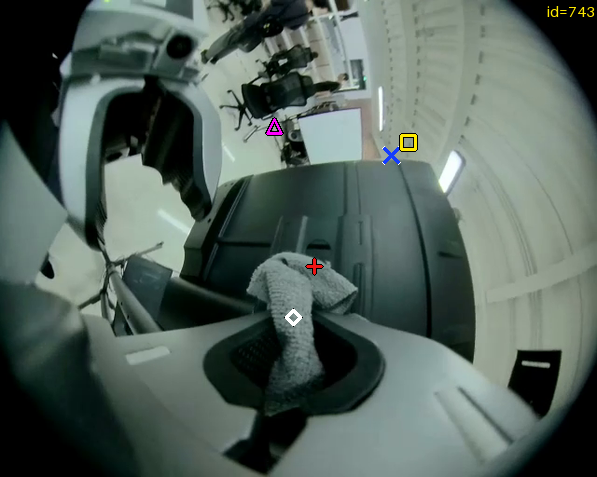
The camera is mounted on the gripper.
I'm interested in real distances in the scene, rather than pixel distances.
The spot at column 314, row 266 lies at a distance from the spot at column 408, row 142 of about 370.6 centimetres.
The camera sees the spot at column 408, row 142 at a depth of 217.3 centimetres.
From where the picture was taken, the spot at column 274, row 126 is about 264.4 centimetres away.
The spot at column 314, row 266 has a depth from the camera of 10.6 centimetres.
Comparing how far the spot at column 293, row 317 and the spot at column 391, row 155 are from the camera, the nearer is the spot at column 293, row 317.
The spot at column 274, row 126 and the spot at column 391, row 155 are 308.2 centimetres apart.
